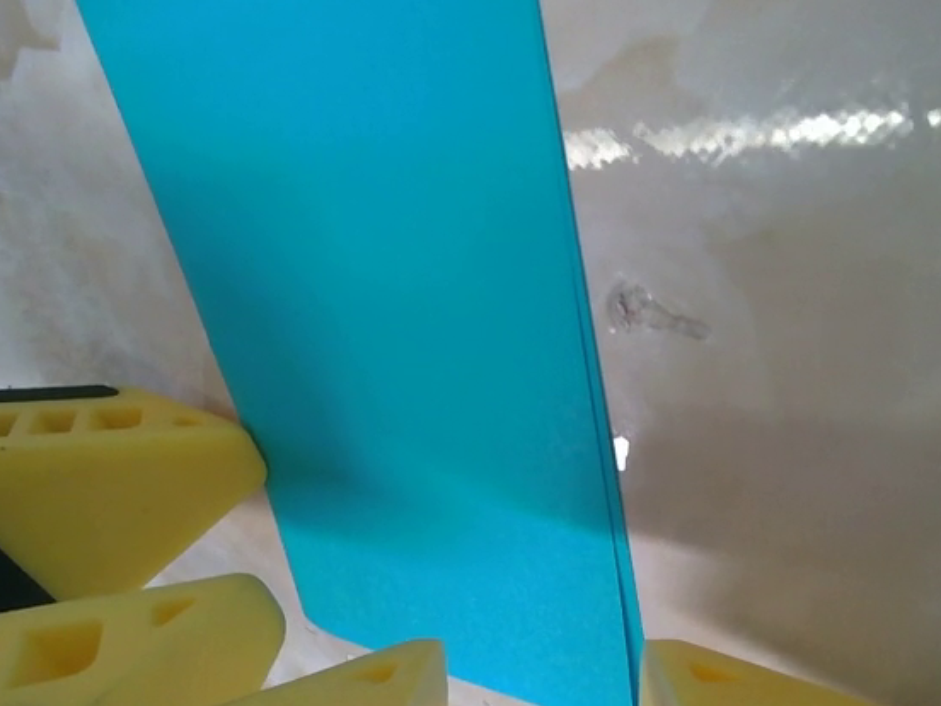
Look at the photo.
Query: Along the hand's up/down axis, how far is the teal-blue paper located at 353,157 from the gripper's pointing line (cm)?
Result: 6.3 centimetres up
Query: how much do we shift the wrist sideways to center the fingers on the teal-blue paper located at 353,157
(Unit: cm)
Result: 3.0 centimetres left
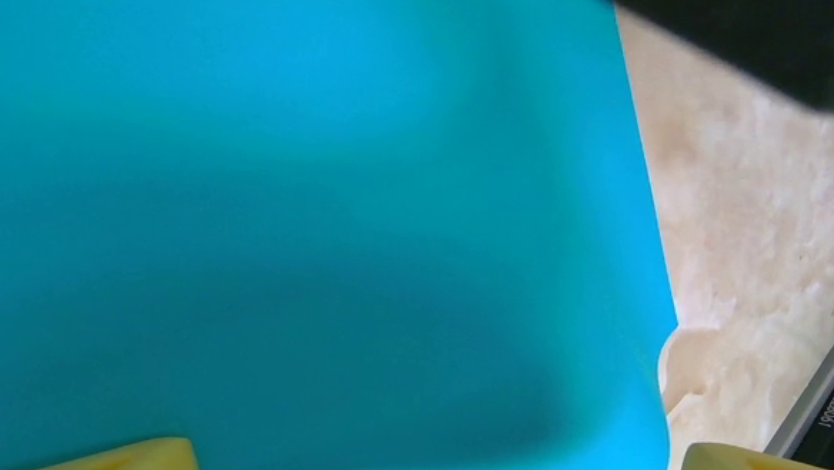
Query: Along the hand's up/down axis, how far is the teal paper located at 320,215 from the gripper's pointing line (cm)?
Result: 3.3 centimetres up
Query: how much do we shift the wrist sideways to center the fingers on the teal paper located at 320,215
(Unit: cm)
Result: 2.2 centimetres left
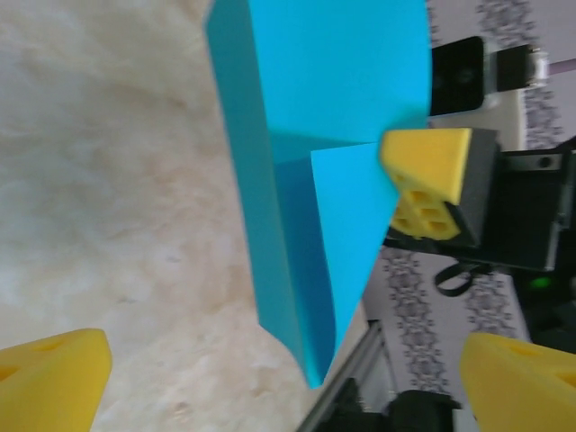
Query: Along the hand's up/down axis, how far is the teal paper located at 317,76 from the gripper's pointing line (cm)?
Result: 6.3 centimetres up
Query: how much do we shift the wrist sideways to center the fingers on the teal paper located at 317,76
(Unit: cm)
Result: 1.1 centimetres right
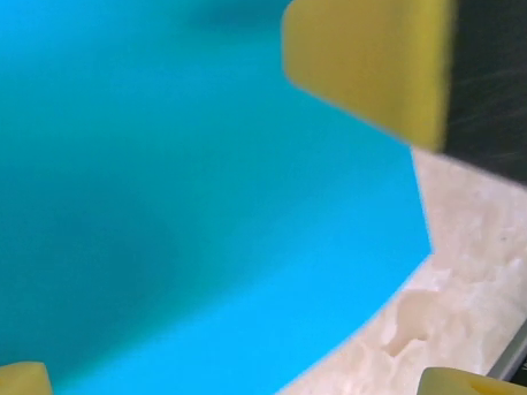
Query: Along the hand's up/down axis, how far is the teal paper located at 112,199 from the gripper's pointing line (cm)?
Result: 2.5 centimetres up
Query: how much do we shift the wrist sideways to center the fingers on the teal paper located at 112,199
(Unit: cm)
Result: 3.2 centimetres left
